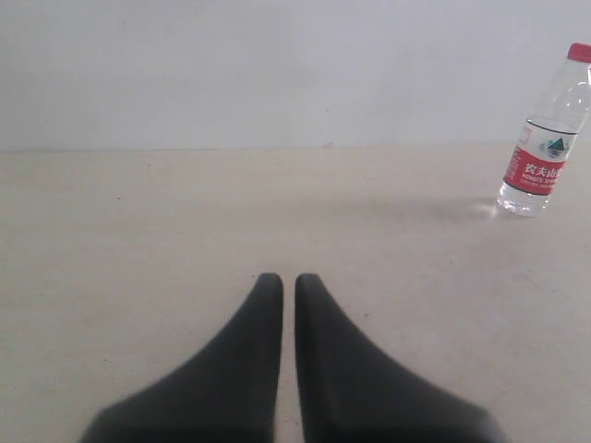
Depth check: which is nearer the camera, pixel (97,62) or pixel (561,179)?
pixel (97,62)
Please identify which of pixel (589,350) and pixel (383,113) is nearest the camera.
pixel (589,350)
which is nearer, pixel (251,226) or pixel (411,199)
pixel (251,226)
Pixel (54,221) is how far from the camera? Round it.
around 0.48 metres
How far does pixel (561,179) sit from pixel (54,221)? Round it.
around 0.77 metres
